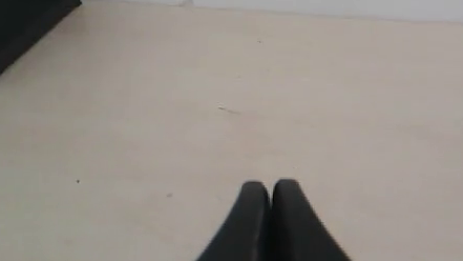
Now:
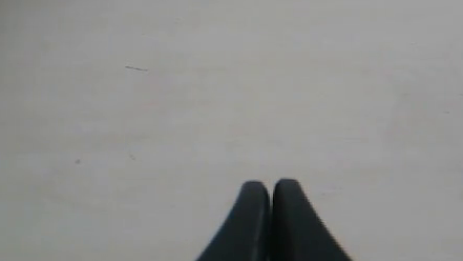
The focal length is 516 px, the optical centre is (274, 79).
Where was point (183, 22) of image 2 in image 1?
[275, 70]
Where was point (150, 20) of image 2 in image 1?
[245, 64]
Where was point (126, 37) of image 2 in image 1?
[221, 79]
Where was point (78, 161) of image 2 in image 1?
[169, 196]
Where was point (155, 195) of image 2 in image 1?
hidden
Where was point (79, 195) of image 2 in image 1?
[168, 230]
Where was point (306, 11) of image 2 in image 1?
[397, 71]
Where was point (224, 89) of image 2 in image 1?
[311, 143]
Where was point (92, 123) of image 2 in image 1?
[185, 160]
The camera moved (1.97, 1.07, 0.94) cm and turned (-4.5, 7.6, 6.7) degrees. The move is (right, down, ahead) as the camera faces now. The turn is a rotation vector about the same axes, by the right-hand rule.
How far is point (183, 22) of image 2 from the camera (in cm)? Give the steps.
In image 1: (275, 70)
Lens distortion: small
With the camera's turn undone = (275, 70) rotated by (4.5, -7.6, -6.7) degrees = (203, 33)
Shift in x = 203 − 183 = 20 px
Pixels from centre = 203 − 274 = -71 px
Depth = (focal length × move right − pixels from centre × move ahead) ÷ shift = (516 × 1.97 − (-71) × 0.94) ÷ 20 = (1016.52 − (-66.74)) ÷ 20 = 1083.26 ÷ 20 = 54.2 cm
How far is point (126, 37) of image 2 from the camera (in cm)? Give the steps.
In image 1: (221, 79)
Lens distortion: small
With the camera's turn undone = (221, 79) rotated by (4.5, -7.6, -6.7) degrees = (148, 48)
Shift in x = 148 − 126 = 22 px
Pixels from centre = 148 − 274 = -126 px
Depth = (focal length × move right − pixels from centre × move ahead) ÷ shift = (516 × 1.97 − (-126) × 0.94) ÷ 22 = (1016.52 − (-118.44)) ÷ 22 = 1134.96 ÷ 22 = 51.6 cm
